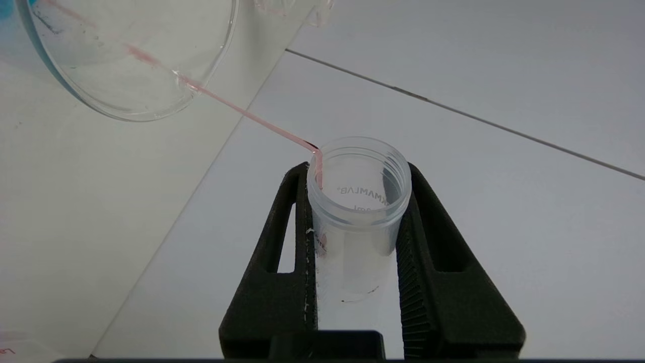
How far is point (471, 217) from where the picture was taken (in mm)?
348

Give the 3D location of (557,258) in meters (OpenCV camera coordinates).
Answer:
(0.236, 0.074, 0.331)

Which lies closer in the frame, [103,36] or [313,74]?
[103,36]

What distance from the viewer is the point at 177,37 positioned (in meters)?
0.248

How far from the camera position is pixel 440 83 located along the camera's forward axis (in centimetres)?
41.0

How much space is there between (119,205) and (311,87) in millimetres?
252

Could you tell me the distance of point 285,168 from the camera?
1.217 feet

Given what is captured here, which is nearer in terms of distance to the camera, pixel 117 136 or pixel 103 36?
pixel 103 36

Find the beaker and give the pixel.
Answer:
(126, 61)

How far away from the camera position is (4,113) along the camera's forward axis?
0.162 meters

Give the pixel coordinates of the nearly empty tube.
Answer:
(359, 201)

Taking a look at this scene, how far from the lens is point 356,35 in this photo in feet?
1.447

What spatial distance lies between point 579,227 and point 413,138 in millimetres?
196

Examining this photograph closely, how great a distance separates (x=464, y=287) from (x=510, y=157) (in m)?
0.339

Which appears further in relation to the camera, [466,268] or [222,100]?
[222,100]

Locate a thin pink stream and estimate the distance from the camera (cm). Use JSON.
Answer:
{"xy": [276, 130], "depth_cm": 38.6}

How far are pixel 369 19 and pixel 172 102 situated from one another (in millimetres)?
304

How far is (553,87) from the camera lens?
405 mm

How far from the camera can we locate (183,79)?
0.274m

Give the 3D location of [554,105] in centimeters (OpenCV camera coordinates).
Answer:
(27.9, -9.7, 39.5)
